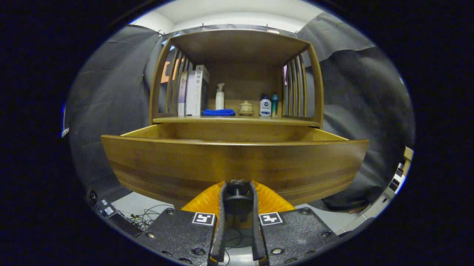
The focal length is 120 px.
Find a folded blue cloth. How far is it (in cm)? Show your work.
Position in the image: (218, 112)
Edges: (203, 112), (234, 112)
Apparent span = 234 - 203 = 31 px
True span ≈ 13.4 cm
Depth = focal length * true span / apparent span = 120 * 13.4 / 31 = 51.9 cm
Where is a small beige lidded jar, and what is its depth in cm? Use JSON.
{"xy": [245, 108], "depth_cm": 57.1}
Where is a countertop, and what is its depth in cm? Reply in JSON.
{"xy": [237, 119], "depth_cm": 31.2}
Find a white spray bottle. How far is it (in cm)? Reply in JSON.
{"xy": [220, 96], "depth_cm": 57.8}
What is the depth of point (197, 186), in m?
0.140
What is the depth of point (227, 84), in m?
0.607
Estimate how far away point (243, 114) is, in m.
0.582
